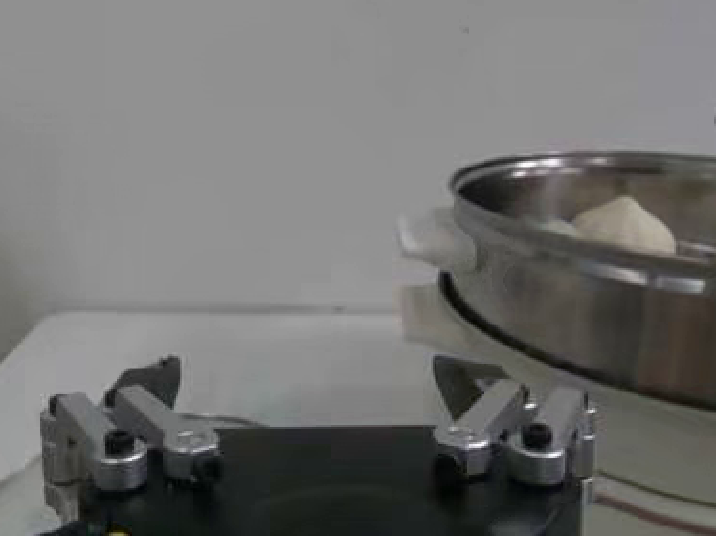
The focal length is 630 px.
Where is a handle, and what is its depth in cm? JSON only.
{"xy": [433, 242], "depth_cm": 39.3}
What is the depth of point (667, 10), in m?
0.65
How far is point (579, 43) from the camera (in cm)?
66.7
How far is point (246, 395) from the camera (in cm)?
58.7
